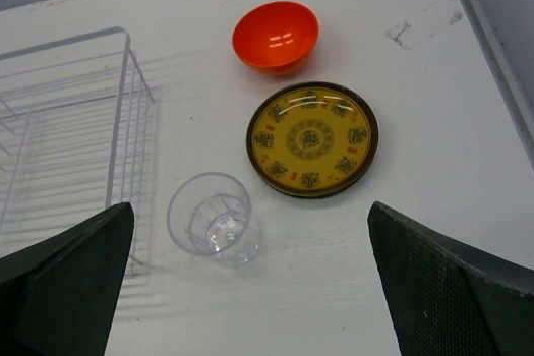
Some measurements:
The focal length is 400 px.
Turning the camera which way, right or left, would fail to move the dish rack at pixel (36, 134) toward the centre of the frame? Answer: Right
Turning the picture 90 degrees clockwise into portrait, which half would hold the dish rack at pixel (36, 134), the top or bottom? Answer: Top
